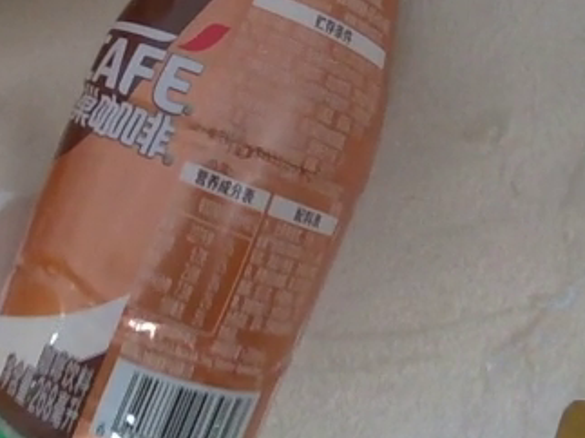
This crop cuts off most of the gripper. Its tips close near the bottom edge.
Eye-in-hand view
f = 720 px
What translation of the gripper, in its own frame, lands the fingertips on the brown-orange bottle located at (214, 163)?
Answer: 0.1 in right, then 0.9 in up, then 1.4 in forward
